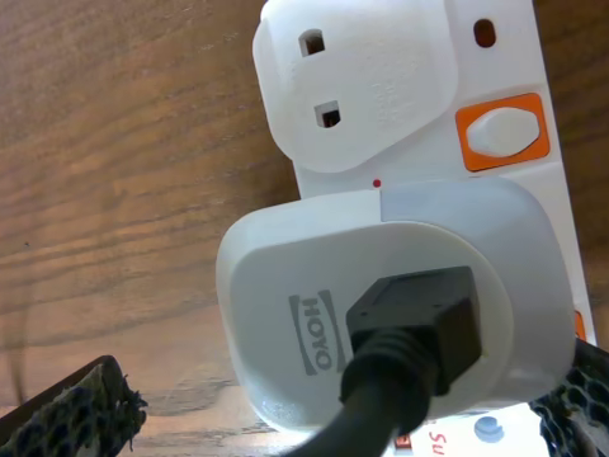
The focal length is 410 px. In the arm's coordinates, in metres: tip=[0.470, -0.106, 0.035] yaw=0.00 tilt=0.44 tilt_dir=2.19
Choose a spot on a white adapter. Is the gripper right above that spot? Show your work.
White adapter: at (291, 272)
Going straight down, the gripper lands at: (311, 377)
Error right in the picture ≈ -0.001 m
Error up in the picture ≈ 0.027 m
Picture right, in the arm's axes = (cos(yaw), sin(yaw)) = (cos(0.00), sin(0.00)) = (1.000, 0.000)
Picture up, in the arm's axes = (-sin(yaw), cos(yaw)) = (0.000, 1.000)
Move = error right × picture right + error up × picture up = -0.001 × (1.000, 0.000) + 0.027 × (0.000, 1.000) = (-0.001, 0.027) m
New position = tip + move = (0.470, -0.106) + (-0.001, 0.027) = (0.469, -0.079) m
Length of the move = √((-0.001)² + 0.027²) = 0.027 m
Lined up (within 0.02 m)? 0.027 ≥ 0.02, so no
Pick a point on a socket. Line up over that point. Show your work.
Socket: at (506, 45)
Going straight down, the gripper lands at: (311, 377)
Error right in the picture ≈ 0.042 m
Error up in the picture ≈ 0.078 m
Picture right, in the arm's axes = (cos(yaw), sin(yaw)) = (cos(0.00), sin(0.00)) = (1.000, 0.000)
Picture up, in the arm's axes = (-sin(yaw), cos(yaw)) = (0.000, 1.000)
Move = error right × picture right + error up × picture up = 0.042 × (1.000, 0.000) + 0.078 × (0.000, 1.000) = (0.042, 0.078) m
New position = tip + move = (0.470, -0.106) + (0.042, 0.078) = (0.512, -0.028) m
Length of the move = √(0.042² + 0.078²) = 0.089 m
Lined up before moving (within 0.02 m)? 0.089 ≥ 0.02, so no
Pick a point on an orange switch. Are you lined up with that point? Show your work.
Orange switch: at (500, 133)
Going straight down, the gripper lands at: (311, 377)
Error right in the picture ≈ 0.041 m
Error up in the picture ≈ 0.057 m
Picture right, in the arm's axes = (cos(yaw), sin(yaw)) = (cos(0.00), sin(0.00)) = (1.000, 0.000)
Picture up, in the arm's axes = (-sin(yaw), cos(yaw)) = (0.000, 1.000)
Move = error right × picture right + error up × picture up = 0.041 × (1.000, 0.000) + 0.057 × (0.000, 1.000) = (0.041, 0.057) m
New position = tip + move = (0.470, -0.106) + (0.041, 0.057) = (0.511, -0.049) m
Length of the move = √(0.041² + 0.057²) = 0.070 m
Lined up (within 0.02 m)? 0.070 ≥ 0.02, so no
